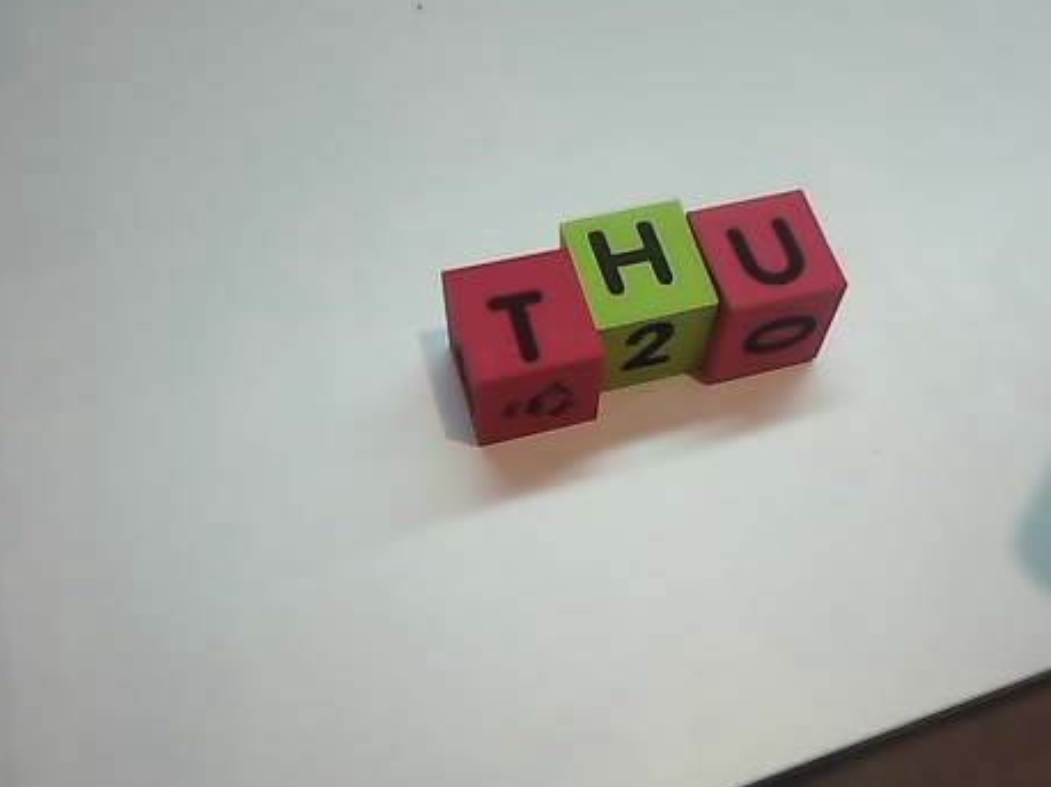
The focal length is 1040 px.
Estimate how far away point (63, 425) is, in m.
0.407
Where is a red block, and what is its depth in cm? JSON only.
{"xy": [765, 251], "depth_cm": 41.0}
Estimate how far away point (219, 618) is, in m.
0.381
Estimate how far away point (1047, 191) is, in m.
0.503
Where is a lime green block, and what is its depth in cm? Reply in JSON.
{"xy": [639, 262], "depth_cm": 40.4}
